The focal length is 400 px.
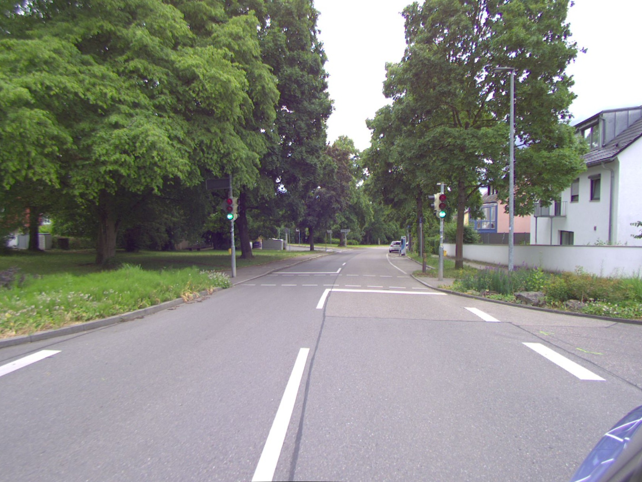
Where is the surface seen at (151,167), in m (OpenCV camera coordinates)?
(-4.81, -2.01, 10.99)

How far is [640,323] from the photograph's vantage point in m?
7.29

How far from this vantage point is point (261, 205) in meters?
26.2

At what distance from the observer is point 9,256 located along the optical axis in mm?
23348

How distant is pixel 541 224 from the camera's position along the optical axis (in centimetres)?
3086

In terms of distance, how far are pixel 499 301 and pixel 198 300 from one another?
7031mm

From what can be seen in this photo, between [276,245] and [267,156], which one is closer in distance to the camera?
[267,156]

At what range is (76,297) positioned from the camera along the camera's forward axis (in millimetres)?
6361

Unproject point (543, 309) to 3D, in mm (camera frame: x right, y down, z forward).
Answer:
(4686, 1380, 8723)

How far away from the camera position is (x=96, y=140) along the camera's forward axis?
10.3 m

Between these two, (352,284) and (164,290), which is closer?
(164,290)

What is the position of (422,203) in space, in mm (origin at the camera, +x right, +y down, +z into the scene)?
(8145, -2925, 32548)

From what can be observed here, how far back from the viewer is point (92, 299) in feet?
22.0

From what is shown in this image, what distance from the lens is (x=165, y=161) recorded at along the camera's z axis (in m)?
10.8

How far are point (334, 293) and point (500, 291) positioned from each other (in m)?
4.18

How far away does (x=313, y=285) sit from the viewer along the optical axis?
1227cm

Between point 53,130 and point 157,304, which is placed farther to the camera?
point 53,130

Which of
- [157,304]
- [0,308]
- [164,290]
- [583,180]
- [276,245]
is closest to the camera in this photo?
[0,308]

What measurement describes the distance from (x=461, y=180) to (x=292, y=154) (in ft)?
27.0

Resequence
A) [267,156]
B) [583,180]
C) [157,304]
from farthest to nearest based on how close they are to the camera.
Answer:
[583,180]
[267,156]
[157,304]

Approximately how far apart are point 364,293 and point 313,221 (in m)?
33.9

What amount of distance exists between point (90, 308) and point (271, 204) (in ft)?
68.3

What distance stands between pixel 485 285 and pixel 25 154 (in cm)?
1221
